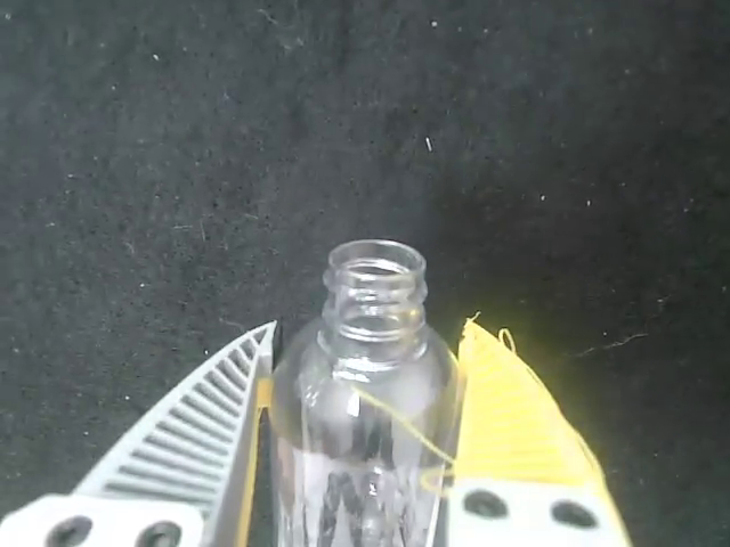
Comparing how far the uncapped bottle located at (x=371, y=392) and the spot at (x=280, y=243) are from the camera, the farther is the spot at (x=280, y=243).
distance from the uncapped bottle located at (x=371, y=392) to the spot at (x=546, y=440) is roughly 3.1 centimetres
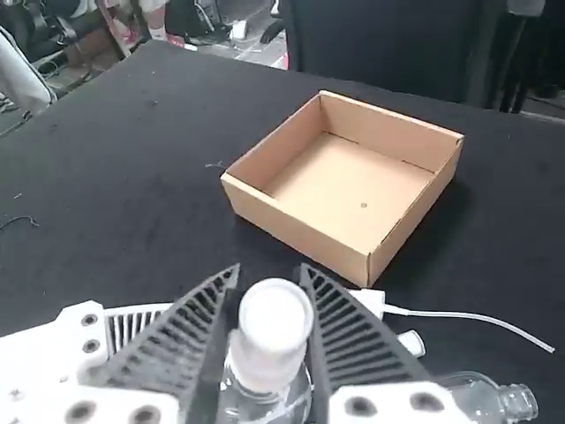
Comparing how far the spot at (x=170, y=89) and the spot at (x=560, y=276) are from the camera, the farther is the spot at (x=170, y=89).
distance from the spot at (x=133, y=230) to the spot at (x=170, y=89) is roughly 22.0 centimetres
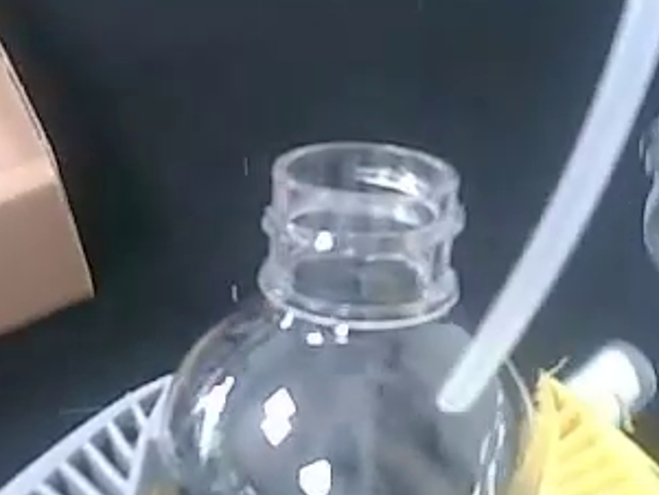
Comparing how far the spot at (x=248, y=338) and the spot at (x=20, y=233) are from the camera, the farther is the spot at (x=20, y=233).
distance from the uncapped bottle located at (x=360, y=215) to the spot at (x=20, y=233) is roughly 17.9 centimetres
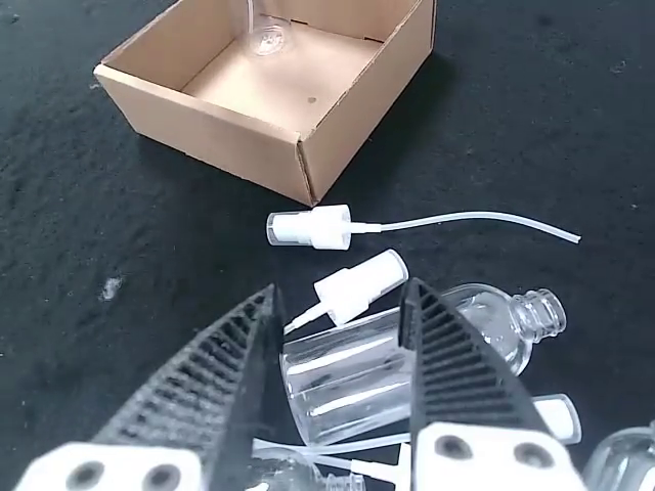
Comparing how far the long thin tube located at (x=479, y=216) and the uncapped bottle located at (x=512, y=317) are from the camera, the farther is the long thin tube.
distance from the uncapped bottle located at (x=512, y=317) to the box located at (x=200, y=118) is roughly 18.3 centimetres
